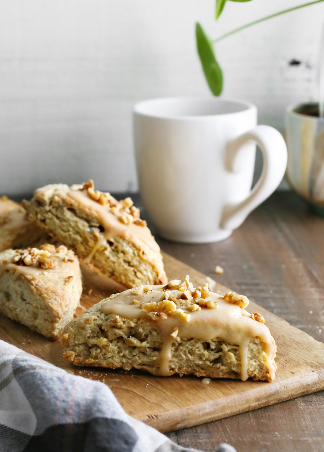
[INFO] farther one between the white ceramic mug at (202, 165) and the scone at (173, 334): white ceramic mug
[INFO] the mug handle at (266, 177) z-depth (cm): 58.4
[INFO] the mug rim at (191, 99) distance to camera (cm): 64.1
[INFO] distance camera to the spot at pixel (226, 239) (cm): 63.1
[INFO] camera depth of the spot at pixel (52, 93) (cm): 66.7
